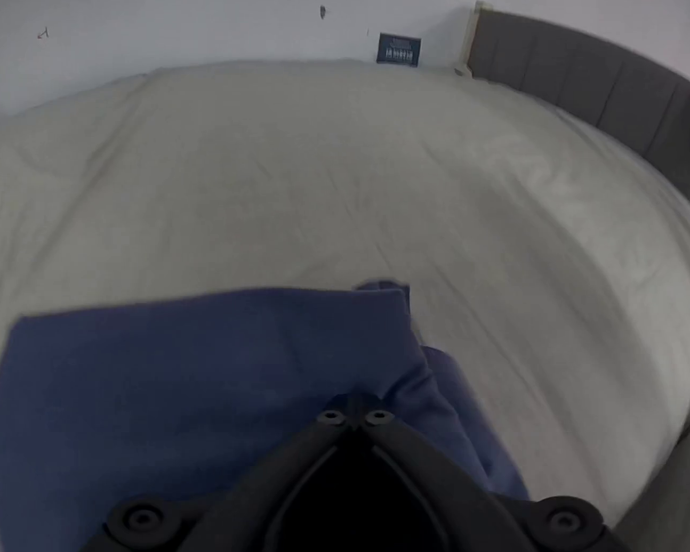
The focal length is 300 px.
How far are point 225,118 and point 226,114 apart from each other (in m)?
0.018

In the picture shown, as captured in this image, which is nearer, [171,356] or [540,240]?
[171,356]

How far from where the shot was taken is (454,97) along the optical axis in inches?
22.41

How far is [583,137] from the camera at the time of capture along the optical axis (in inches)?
20.43

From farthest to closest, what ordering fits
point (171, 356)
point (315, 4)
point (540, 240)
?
point (315, 4) → point (540, 240) → point (171, 356)

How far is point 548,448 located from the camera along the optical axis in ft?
0.423

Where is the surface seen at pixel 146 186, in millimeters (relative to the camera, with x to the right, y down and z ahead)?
(-191, -84, 244)

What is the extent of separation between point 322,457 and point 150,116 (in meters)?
0.509

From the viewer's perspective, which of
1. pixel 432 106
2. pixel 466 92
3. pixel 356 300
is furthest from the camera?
pixel 466 92

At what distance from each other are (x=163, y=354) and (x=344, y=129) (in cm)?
34.3

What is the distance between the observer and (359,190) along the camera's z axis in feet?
0.904

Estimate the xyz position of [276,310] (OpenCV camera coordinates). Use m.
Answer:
(-0.037, 0.019, 0.161)

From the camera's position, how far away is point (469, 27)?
33.71 inches

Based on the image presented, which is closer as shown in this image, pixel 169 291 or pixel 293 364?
pixel 293 364

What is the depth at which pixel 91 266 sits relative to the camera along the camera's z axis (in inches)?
6.90

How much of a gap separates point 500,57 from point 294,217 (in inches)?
41.34

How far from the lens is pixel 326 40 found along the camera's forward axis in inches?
33.13

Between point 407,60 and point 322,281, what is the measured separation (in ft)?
3.817

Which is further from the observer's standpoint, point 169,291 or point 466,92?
point 466,92

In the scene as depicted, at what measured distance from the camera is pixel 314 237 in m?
0.226

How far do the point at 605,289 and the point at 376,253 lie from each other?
8.95 inches

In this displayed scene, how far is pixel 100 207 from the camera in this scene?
21.7cm

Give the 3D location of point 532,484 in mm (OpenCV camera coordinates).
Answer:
(98, 112, 116)
